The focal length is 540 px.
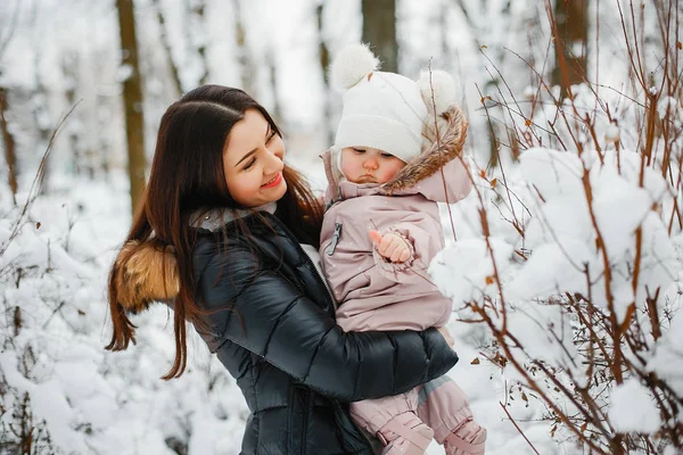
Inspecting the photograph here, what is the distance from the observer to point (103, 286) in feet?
13.3

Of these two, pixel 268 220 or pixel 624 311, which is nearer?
pixel 624 311

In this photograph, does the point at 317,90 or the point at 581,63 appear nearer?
the point at 581,63

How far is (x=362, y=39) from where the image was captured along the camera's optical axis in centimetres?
496

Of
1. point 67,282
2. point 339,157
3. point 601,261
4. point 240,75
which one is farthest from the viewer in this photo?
point 240,75

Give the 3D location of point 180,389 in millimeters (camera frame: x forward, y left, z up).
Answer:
(3873, 1149, -1157)

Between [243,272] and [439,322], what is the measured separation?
698 millimetres

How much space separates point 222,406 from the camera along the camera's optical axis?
392cm

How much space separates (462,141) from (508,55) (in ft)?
31.3

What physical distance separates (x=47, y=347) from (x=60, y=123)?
5.27 ft

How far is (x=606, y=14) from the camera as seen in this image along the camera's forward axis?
14.4 feet

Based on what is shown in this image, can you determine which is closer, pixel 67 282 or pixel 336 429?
pixel 336 429

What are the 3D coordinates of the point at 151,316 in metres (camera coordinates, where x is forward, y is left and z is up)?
(5.08, 1.77, -0.84)

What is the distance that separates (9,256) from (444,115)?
7.53 ft

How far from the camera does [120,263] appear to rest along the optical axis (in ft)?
5.86

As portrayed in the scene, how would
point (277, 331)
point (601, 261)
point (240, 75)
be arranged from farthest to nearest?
point (240, 75) → point (277, 331) → point (601, 261)

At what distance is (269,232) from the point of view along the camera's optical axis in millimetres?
1762

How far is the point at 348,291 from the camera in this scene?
1.80 m

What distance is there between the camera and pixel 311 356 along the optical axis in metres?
1.54

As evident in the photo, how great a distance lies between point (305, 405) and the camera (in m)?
1.67

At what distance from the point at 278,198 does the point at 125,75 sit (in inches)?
247

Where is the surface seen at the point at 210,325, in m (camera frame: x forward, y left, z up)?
(1.67, 0.41, -0.30)

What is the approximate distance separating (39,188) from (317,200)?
135 centimetres
